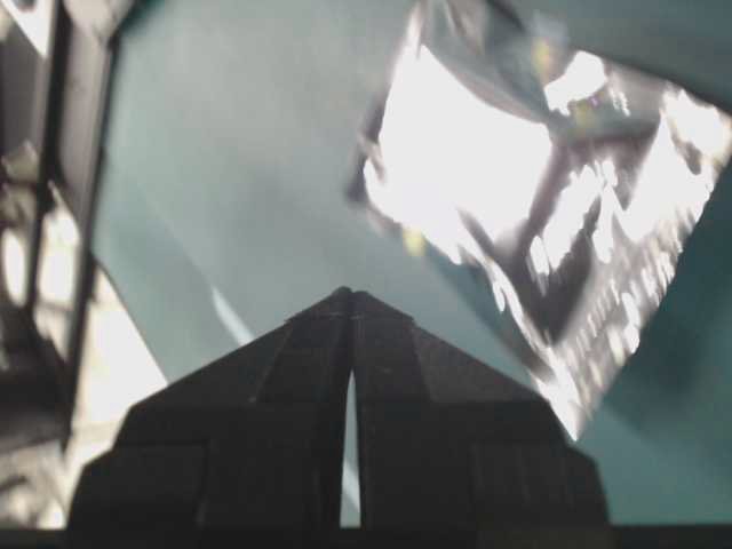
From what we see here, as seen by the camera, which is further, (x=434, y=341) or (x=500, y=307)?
(x=500, y=307)

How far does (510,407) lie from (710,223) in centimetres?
19.6

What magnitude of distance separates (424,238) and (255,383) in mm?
273

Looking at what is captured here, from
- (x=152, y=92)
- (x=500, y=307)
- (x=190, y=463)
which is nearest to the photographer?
(x=190, y=463)

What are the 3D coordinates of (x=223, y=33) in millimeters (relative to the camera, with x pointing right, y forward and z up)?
(-95, 510, 173)

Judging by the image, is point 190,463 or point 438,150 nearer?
point 190,463

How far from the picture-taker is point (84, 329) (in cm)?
78.2

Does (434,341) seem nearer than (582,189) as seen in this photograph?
Yes

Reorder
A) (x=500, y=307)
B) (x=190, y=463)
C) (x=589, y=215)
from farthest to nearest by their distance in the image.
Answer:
(x=500, y=307) > (x=589, y=215) > (x=190, y=463)

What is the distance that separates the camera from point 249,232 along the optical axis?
499mm

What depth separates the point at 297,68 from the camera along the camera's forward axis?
0.44 meters

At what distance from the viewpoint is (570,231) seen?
11.62 inches

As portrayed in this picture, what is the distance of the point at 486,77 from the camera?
0.33 metres

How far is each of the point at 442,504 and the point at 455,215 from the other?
27.3 cm

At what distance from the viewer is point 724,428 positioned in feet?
0.83

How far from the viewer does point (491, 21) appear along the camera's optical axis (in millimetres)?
323

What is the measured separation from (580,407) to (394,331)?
0.20 m

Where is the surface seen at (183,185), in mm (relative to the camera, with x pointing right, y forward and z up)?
(-137, 573, 77)

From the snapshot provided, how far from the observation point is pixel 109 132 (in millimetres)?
689

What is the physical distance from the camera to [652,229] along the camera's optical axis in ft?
0.86

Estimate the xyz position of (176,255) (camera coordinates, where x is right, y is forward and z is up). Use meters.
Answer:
(-0.147, 0.590, 0.024)

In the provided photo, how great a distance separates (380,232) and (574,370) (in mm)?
136

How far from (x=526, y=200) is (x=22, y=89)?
76.2 cm
